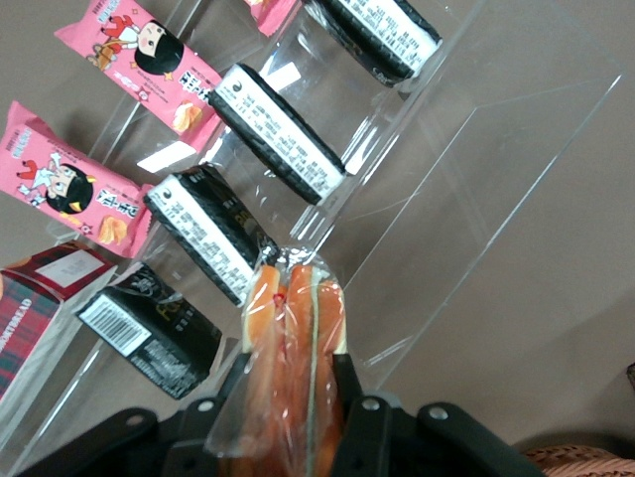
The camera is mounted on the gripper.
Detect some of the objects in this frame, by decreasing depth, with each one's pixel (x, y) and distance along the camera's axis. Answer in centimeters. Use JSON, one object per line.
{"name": "clear acrylic display stand", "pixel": [440, 162], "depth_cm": 33.4}
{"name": "pink snack package", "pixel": [39, 169], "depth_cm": 25.5}
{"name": "pink snack package", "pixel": [119, 38], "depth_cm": 24.1}
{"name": "red plaid box", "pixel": [41, 293], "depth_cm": 22.8}
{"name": "black snack package", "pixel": [144, 319], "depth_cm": 20.2}
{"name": "black snack package", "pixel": [196, 206], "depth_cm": 18.9}
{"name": "black snack package", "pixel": [271, 128], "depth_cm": 18.3}
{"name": "black snack package", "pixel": [388, 38], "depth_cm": 17.9}

